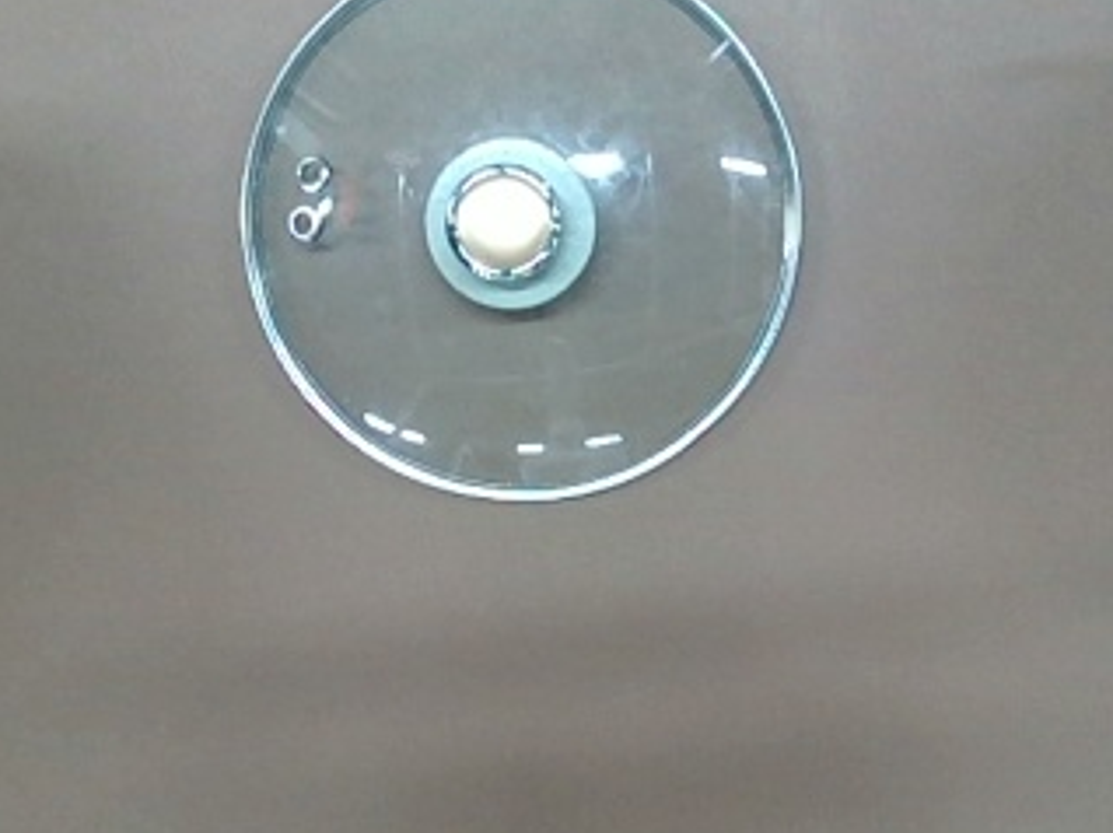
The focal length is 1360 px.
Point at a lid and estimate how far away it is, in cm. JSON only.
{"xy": [628, 316], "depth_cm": 59.0}
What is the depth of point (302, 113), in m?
0.587
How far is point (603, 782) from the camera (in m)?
0.612
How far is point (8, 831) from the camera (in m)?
0.627
